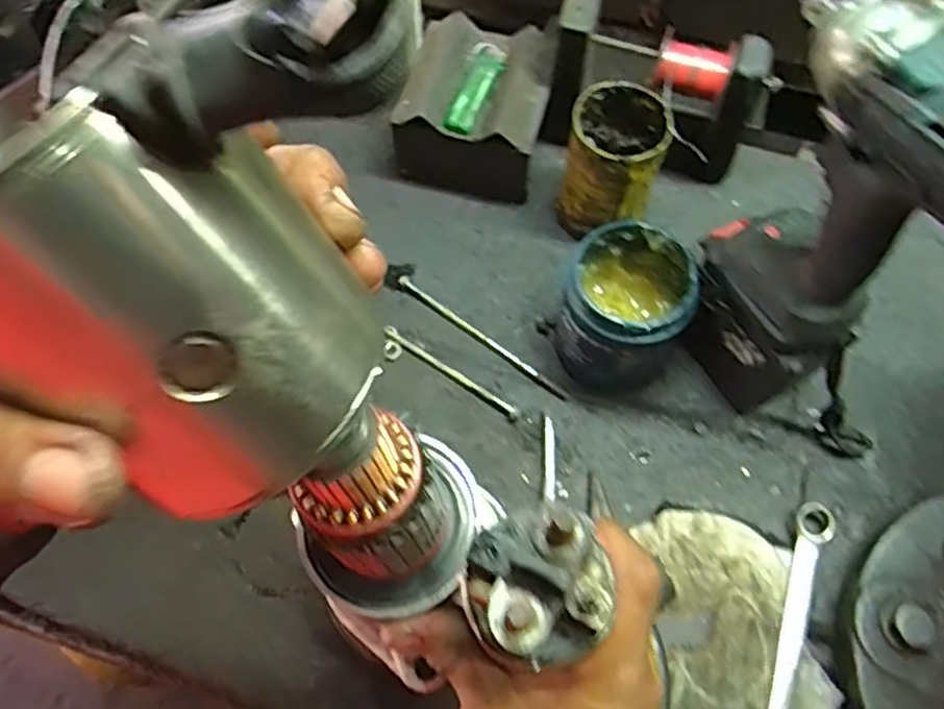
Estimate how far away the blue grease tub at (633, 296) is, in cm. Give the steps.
Edge pixels: (625, 219), (625, 392)
True span: about 12.8 cm
Span in pixels = 392 - 219 = 173 px
Focal length: about 720 px
Depth = focal length * true span / span in pixels = 720 * 12.8 / 173 = 53.3 cm
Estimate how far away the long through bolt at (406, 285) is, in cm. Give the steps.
Edge pixels: (384, 276), (567, 395)
True span: about 17.6 cm
Span in pixels = sqrt((567 - 384)^2 + (395 - 276)^2) = 218 px
Depth = focal length * true span / span in pixels = 720 * 17.6 / 218 = 58.1 cm
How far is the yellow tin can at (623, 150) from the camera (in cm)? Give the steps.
Edge pixels: (609, 80), (581, 237)
True span: about 12.9 cm
Span in pixels = sqrt((609 - 581)^2 + (237 - 80)^2) = 159 px
Depth = focal length * true span / span in pixels = 720 * 12.9 / 159 = 58.4 cm
